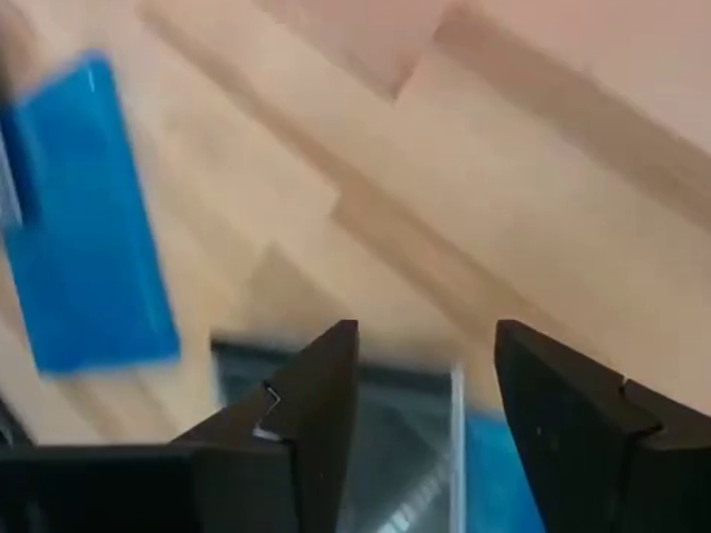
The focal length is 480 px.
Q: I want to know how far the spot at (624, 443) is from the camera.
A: 0.058 m, roughly.
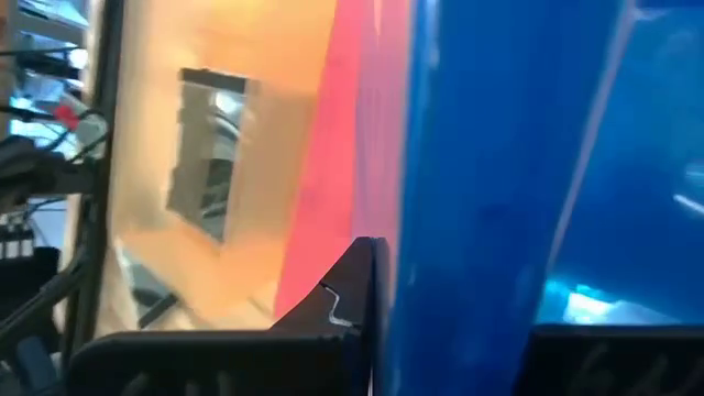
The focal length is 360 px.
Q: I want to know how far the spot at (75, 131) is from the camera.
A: 0.471 m, roughly.
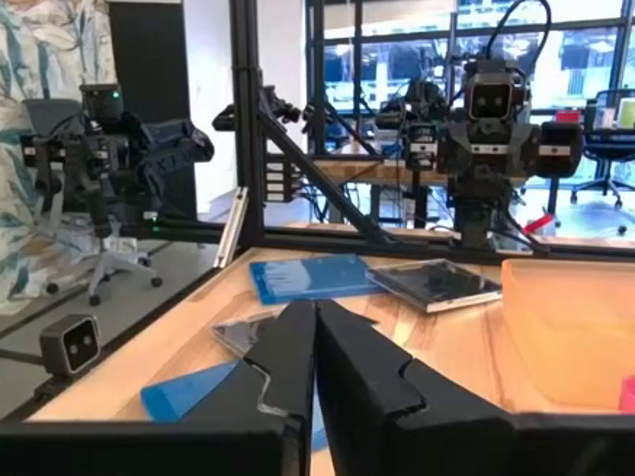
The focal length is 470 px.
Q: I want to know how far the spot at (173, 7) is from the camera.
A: 3.296 m, roughly.
